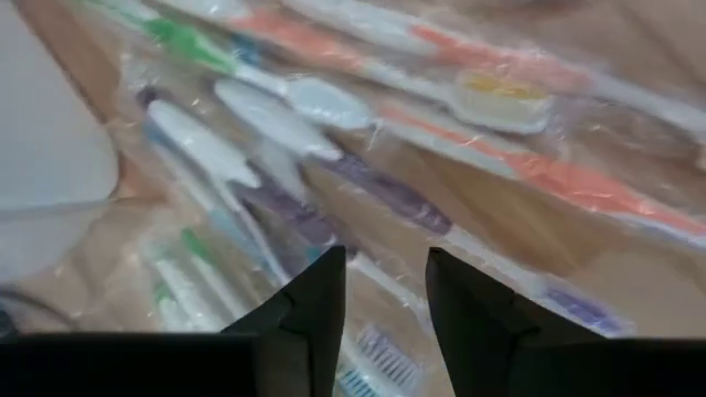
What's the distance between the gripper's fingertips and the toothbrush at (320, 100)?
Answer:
Roughly 6 centimetres.
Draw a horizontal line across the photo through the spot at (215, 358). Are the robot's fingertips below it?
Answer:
No.
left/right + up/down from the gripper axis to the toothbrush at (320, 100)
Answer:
Left 2 centimetres; up 4 centimetres.
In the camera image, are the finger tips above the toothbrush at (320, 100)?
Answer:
No.
